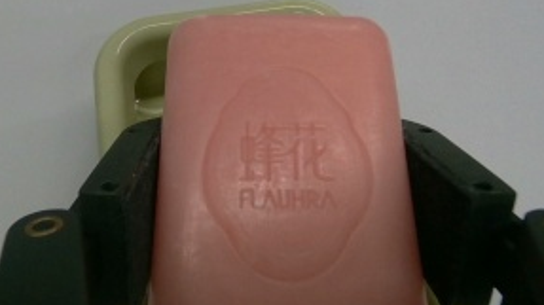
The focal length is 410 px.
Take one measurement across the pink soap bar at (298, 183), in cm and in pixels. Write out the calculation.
Actual span ≈ 4.4 cm
Edges: (160, 183), (406, 183)
Apparent span = 406 − 160 = 246 px
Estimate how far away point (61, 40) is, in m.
0.163
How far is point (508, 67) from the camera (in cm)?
16.7
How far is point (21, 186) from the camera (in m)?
0.137
